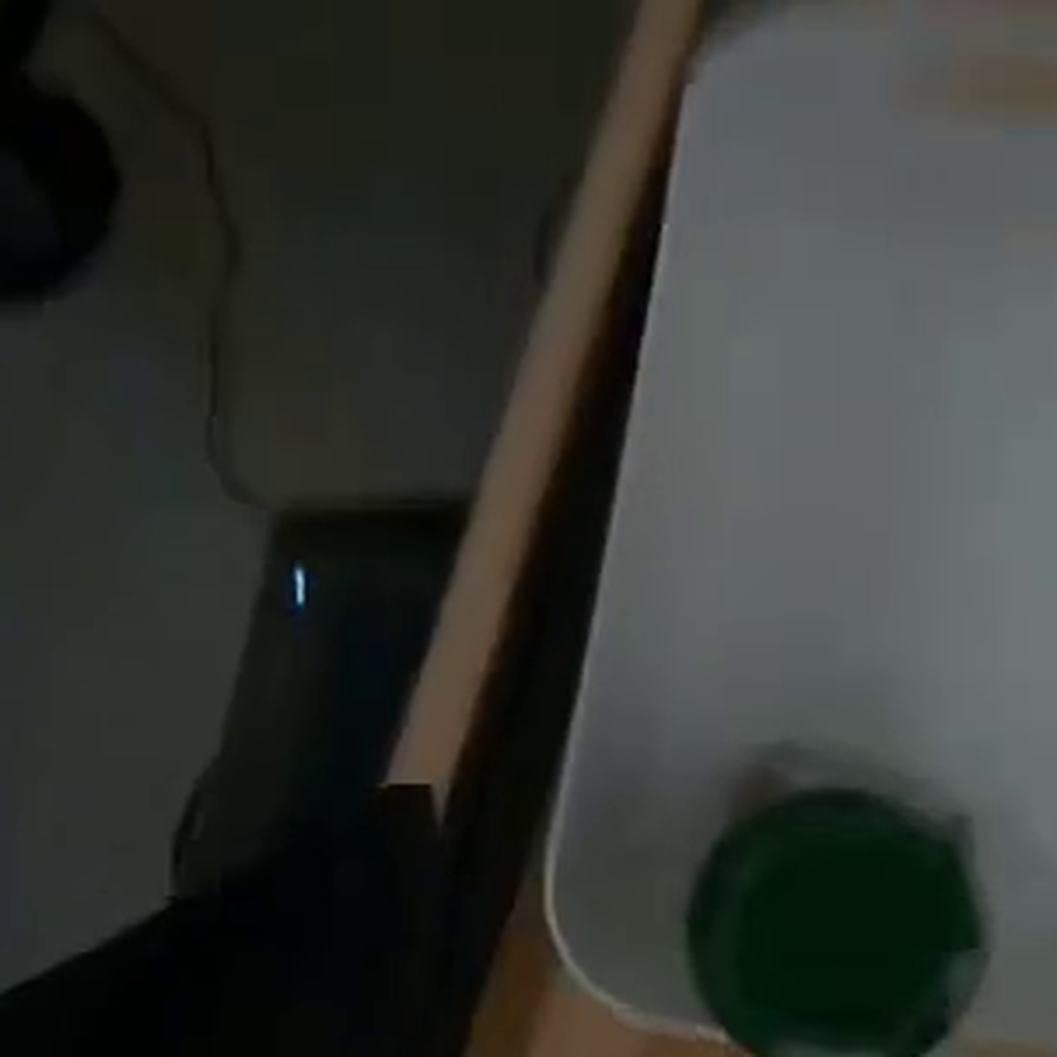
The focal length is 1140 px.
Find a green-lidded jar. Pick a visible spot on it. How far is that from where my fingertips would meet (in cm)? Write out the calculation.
Where the fingertips would meet: at (780, 838), depth ≈ 11.0 cm
Green-lidded jar: at (841, 929), depth ≈ 16.4 cm
Ahead = object depth - fingertip depth = 16.4 - 11.0 = 5.4 cm
Right of the fingertips ≈ 1.4 cm
Down from the fingertips ≈ 2.3 cm
Total distance = sqrt(ahead^2 + right^2 + down^2) = sqrt(5.4^2 + 1.4^2 + 2.3^2) = 6.0 cm
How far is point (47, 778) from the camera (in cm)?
118.3
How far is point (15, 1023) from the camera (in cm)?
6.0
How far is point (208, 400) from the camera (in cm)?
120.1
